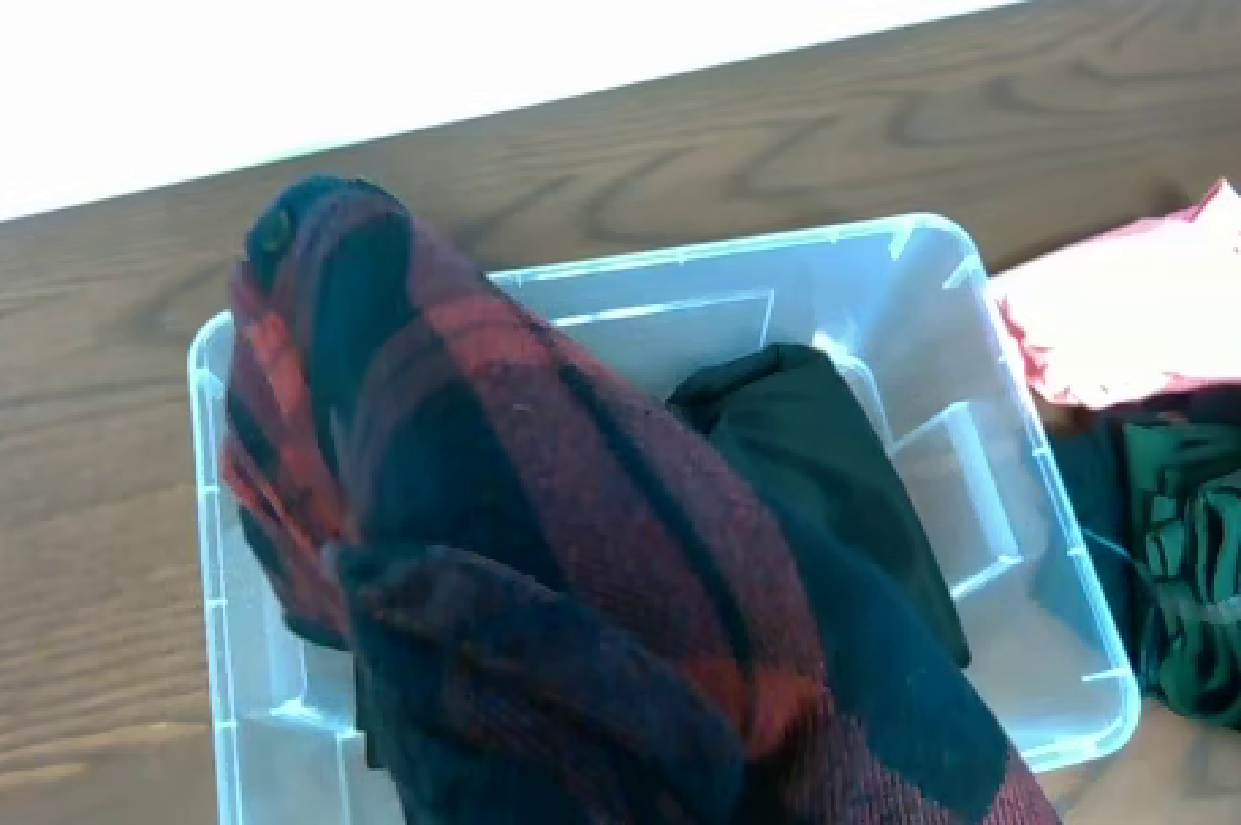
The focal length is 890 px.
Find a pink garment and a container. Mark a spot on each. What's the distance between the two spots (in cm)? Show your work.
Pink garment: at (1147, 313), depth ≈ 56.5 cm
Container: at (864, 289), depth ≈ 50.0 cm
Offset across the image ≈ 19.9 cm
Depth offset = 56.5 - 50.0 = 6.5 cm
Total distance = √(offset across the image² + depth offset²) = √(19.9² + 6.5²) = 20.9 cm
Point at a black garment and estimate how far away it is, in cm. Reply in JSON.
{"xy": [772, 408], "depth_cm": 49.6}
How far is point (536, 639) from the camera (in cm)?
8.3
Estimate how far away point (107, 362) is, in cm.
53.9
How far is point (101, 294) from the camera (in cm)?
55.3
